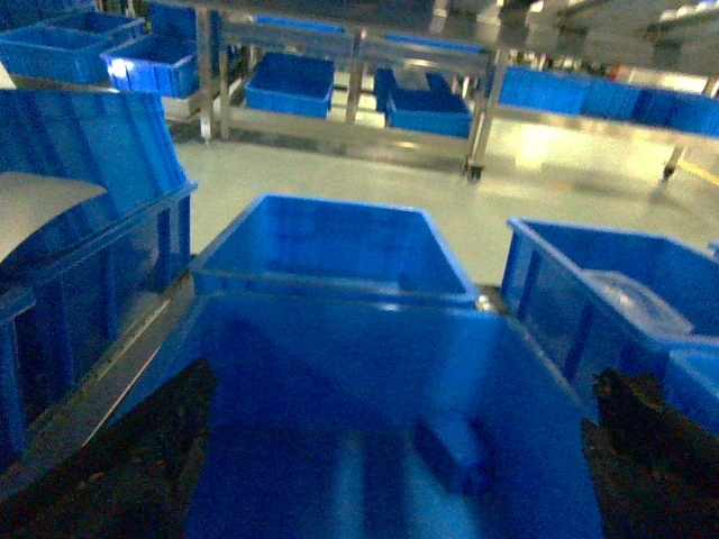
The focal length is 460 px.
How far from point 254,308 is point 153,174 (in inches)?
15.36

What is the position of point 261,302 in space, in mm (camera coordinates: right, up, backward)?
(-106, -22, -441)

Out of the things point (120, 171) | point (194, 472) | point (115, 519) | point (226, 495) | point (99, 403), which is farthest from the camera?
point (120, 171)

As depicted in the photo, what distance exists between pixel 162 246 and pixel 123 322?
160 mm

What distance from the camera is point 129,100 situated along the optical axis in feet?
2.170

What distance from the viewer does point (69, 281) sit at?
479mm

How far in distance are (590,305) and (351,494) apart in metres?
0.381

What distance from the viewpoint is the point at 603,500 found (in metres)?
0.087

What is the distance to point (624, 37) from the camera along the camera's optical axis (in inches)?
27.10

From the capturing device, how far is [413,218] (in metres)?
0.861

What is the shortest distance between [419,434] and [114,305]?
0.419 meters

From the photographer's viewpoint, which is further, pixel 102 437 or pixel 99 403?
pixel 99 403

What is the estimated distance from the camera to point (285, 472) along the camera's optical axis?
0.444 meters

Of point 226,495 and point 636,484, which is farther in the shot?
point 226,495

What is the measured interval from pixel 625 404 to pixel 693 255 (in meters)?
0.928

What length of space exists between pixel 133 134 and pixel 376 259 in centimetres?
46.8

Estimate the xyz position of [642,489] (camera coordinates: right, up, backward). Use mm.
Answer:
(47, -36, -78)

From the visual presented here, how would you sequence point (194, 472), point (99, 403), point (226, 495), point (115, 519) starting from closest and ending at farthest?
point (115, 519) < point (194, 472) < point (226, 495) < point (99, 403)

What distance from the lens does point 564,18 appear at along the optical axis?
2.123 ft

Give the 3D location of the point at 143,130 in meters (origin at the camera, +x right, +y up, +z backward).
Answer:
(-0.348, 0.230, -0.691)

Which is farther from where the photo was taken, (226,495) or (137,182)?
(137,182)

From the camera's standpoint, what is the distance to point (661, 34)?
0.664 meters

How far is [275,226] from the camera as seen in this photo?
34.09 inches
